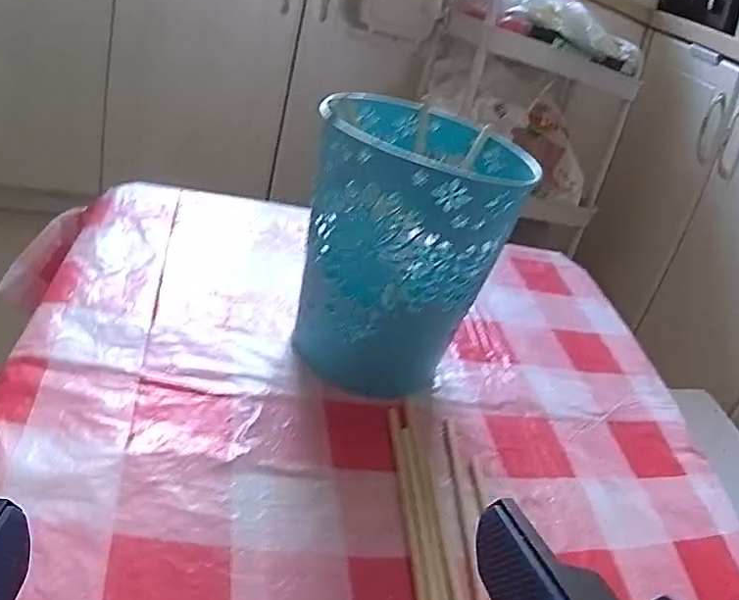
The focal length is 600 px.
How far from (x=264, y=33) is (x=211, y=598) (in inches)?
43.39

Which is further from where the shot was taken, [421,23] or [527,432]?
[421,23]

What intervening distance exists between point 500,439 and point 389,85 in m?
0.968

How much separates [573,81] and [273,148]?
0.666 metres

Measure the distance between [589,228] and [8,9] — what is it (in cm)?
136.2

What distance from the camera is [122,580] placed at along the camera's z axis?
0.720 feet

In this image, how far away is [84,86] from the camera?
1096mm

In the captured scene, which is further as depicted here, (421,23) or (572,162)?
(572,162)

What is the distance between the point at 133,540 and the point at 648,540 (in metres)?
0.302

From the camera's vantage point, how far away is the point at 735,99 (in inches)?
36.35

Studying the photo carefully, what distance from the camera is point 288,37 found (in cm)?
111.6

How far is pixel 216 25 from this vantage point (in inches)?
42.52

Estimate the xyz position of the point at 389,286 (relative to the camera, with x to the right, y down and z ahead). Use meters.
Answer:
(0.011, -0.007, 0.333)

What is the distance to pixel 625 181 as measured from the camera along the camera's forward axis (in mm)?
1246

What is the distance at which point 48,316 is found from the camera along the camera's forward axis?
0.347 metres

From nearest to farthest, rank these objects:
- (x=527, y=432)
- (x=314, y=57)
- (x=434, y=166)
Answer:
(x=434, y=166), (x=527, y=432), (x=314, y=57)

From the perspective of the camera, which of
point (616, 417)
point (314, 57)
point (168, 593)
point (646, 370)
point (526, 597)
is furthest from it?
point (314, 57)

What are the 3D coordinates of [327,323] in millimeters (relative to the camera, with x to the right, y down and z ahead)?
(-25, 14, 363)

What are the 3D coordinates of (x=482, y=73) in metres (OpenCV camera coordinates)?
(0.209, -0.392, 0.991)

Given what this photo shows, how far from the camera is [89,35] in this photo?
1.038m

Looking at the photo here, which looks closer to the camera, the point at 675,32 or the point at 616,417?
the point at 616,417

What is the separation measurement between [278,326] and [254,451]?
11.9cm

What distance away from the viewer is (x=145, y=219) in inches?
19.00
